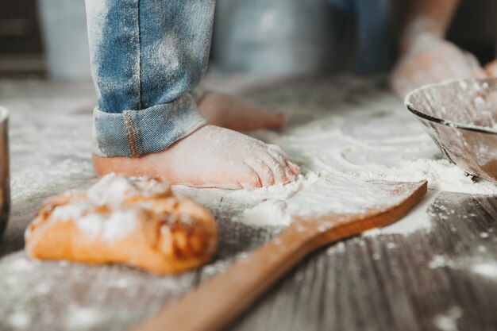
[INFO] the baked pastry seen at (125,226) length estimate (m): 0.10
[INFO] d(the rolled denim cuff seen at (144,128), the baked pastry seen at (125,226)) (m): 0.13
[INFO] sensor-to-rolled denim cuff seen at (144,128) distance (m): 0.55
